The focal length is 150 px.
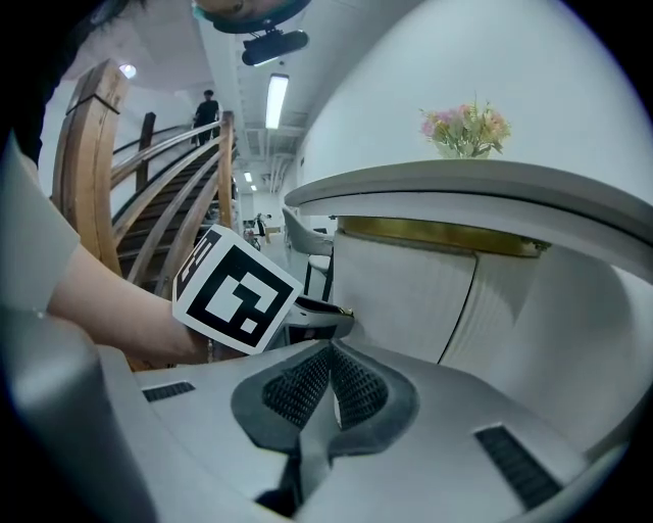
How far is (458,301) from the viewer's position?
0.14 metres

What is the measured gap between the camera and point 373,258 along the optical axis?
0.630 feet

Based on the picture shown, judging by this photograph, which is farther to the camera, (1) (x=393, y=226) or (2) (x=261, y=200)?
(2) (x=261, y=200)

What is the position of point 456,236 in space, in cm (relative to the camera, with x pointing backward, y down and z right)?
(-12.4, -2.4, 12.1)

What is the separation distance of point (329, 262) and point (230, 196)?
2.04 metres

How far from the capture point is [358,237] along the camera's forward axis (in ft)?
0.68

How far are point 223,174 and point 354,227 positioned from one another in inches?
100.40

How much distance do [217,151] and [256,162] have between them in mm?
2134

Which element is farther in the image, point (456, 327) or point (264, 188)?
point (264, 188)

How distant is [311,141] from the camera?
2138mm

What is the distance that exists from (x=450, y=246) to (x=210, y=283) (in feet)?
0.66

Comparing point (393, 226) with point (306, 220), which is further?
point (306, 220)

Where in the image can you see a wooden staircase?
(103, 153)

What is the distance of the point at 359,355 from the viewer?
0.08 m

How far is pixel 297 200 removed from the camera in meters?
0.19

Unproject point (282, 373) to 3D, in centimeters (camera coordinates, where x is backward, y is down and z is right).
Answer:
(-6.0, 5.1, -2.2)

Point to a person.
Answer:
(207,107)

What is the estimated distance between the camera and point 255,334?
0.10 m

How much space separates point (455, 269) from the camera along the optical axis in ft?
0.43
